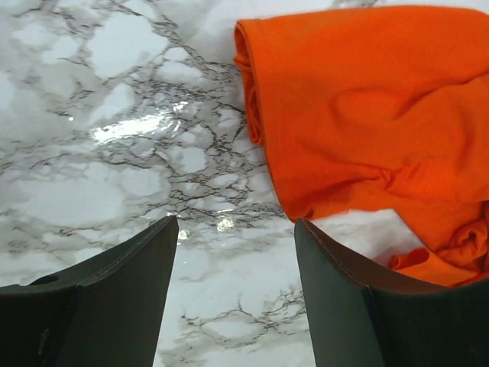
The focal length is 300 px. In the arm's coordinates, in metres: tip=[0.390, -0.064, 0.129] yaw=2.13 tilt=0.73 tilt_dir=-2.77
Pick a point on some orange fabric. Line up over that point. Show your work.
Orange fabric: at (367, 99)
Spot straight below the gripper: (218, 189)
Gap right in the image ≈ 0.124 m
Gap up in the image ≈ 0.074 m
Image right, in the arm's axes = (cos(yaw), sin(yaw)) = (cos(2.13), sin(2.13)) = (-0.531, 0.848)
Image up, in the arm's axes = (-sin(yaw), cos(yaw)) = (-0.848, -0.531)
Move = gap right × image right + gap up × image up = 0.124 × (-0.531, 0.848) + 0.074 × (-0.848, -0.531) = (-0.129, 0.066) m
Target = tip + move = (0.390, -0.064) + (-0.129, 0.066) = (0.261, 0.002) m
Distance to move = √((-0.129)² + 0.066²) = 0.145 m
Lined up to begin with (within 0.02 m)? 0.145 ≥ 0.02, so no
